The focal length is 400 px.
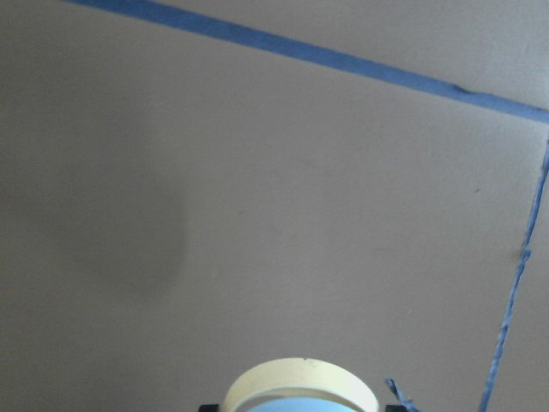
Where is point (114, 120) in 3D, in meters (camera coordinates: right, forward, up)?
(-0.083, 0.206, 0.045)

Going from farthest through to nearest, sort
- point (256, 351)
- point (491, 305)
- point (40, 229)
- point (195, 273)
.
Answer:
point (491, 305) → point (256, 351) → point (195, 273) → point (40, 229)

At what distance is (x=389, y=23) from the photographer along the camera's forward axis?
0.798ft

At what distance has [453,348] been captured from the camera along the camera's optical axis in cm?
30.5

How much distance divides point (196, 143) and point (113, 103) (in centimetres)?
4.6

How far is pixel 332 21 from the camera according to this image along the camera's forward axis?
23.2cm

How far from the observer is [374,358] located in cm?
28.2

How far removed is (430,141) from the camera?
0.875 feet

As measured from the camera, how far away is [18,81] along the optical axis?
0.190m

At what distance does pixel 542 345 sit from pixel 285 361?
29.8 cm

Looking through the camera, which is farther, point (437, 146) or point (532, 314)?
point (532, 314)

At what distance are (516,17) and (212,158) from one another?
23.0 centimetres

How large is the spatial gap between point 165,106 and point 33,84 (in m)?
0.063

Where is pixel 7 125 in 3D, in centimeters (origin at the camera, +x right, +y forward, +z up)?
(-12.9, 19.2, 4.0)

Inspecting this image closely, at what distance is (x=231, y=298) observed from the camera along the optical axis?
0.241 meters

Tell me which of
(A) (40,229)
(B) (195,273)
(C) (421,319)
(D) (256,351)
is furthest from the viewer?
(C) (421,319)

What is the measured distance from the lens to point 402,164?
10.37 inches

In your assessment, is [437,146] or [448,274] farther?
[448,274]

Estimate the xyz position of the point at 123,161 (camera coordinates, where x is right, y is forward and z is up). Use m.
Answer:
(-0.080, 0.211, 0.025)

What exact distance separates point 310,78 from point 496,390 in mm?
296

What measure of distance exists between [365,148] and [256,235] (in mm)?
88

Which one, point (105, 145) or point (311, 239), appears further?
point (311, 239)

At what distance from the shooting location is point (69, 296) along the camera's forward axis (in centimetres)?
21.4
